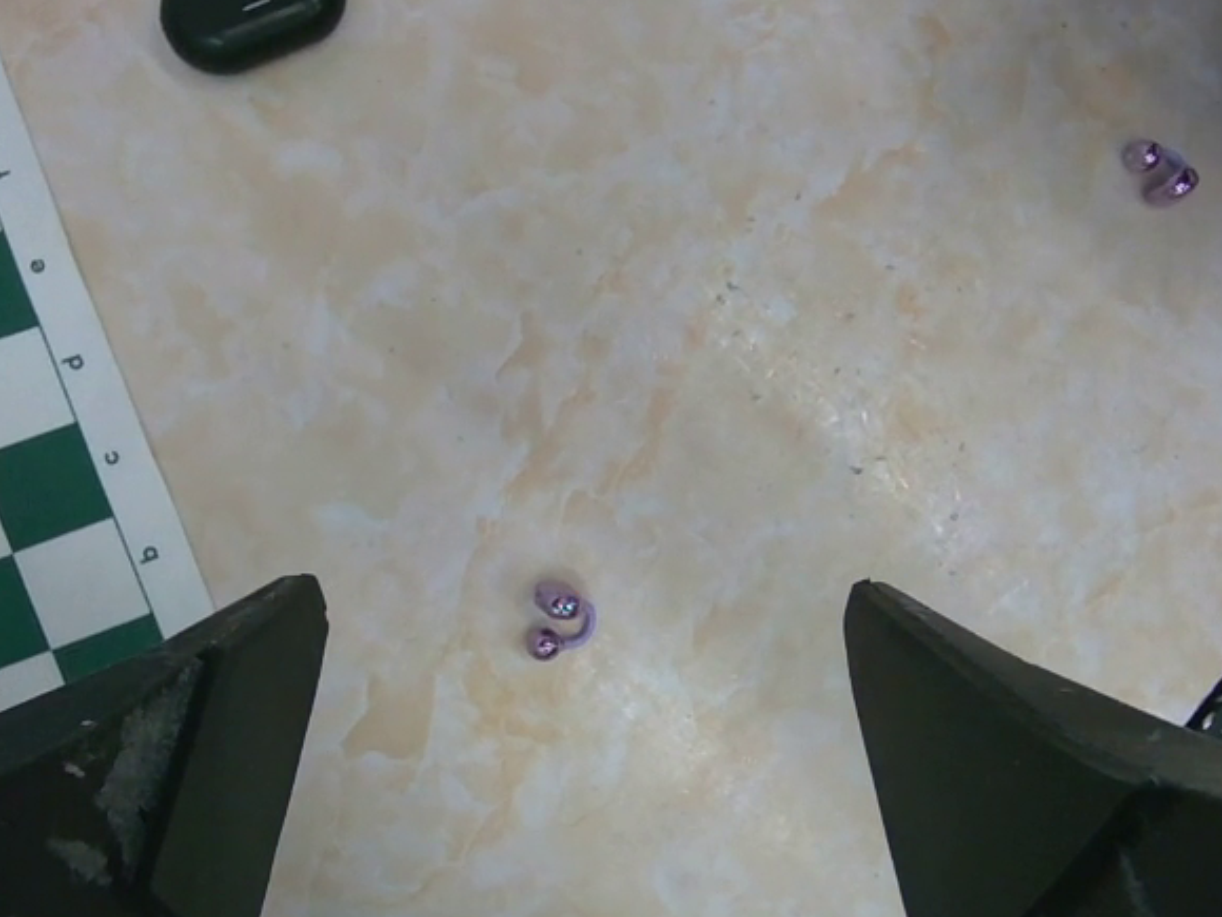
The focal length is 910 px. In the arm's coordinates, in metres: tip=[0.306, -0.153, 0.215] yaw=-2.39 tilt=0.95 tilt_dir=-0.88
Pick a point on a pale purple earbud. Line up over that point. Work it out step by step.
Pale purple earbud: pixel (561, 608)
Going straight down, the gripper lands at: (532, 582)
Offset right in the picture ≈ 0.011 m
Offset up in the picture ≈ -0.009 m
Picture right, in the arm's axes = (cos(yaw), sin(yaw)) = (cos(-2.39), sin(-2.39)) = (-0.731, -0.683)
Picture up, in the arm's axes = (-sin(yaw), cos(yaw)) = (0.683, -0.731)
Move = offset right × picture right + offset up × picture up = 0.011 × (-0.731, -0.683) + (-0.009) × (0.683, -0.731) = (-0.014, -0.001) m
Target = tip + move = (0.306, -0.153) + (-0.014, -0.001) = (0.292, -0.154) m
Distance to move = √((-0.014)² + (-0.001)²) = 0.014 m
Lined up before the move (within 0.02 m)? 0.014 < 0.02, so yes
